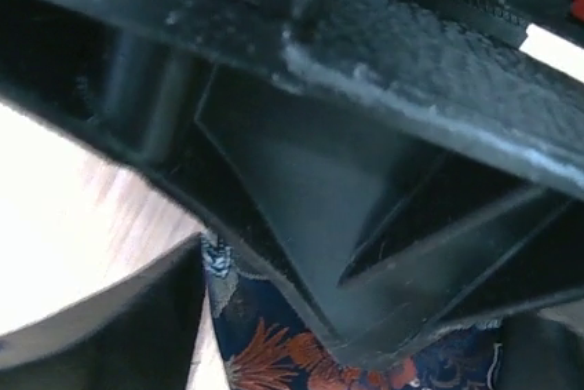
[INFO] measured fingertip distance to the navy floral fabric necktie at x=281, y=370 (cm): 4
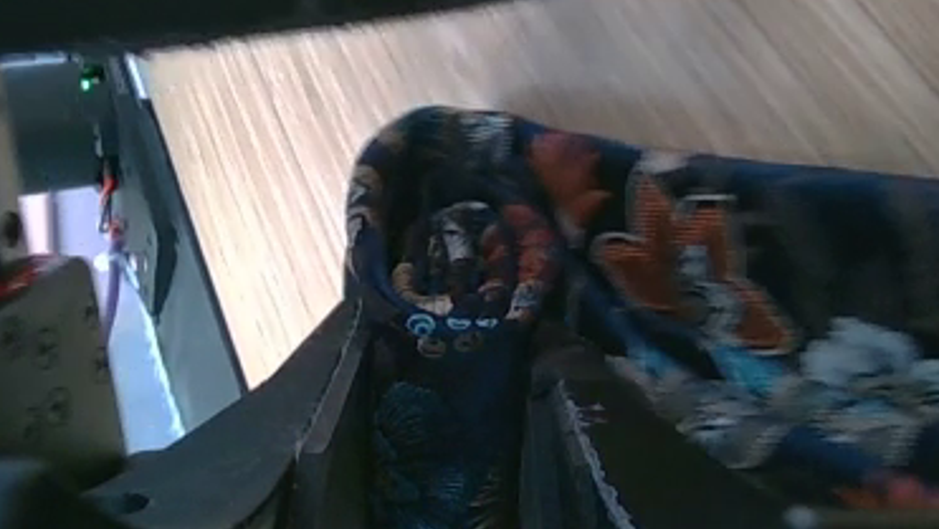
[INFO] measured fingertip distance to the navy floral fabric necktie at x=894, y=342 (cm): 7
